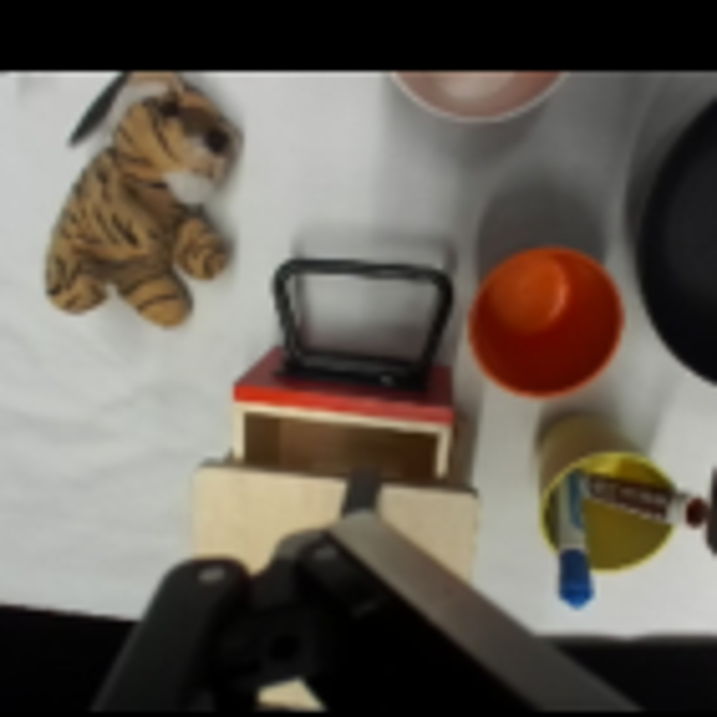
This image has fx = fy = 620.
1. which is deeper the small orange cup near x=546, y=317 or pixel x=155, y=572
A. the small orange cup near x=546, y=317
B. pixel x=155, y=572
B.
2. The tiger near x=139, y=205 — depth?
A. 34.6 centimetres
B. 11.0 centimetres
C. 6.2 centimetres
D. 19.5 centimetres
A.
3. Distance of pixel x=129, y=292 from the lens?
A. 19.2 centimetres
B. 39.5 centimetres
B.
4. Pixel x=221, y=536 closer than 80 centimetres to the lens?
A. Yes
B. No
A.
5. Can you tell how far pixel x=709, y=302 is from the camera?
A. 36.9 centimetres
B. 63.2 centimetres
A.
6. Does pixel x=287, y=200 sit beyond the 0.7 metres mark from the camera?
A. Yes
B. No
B.
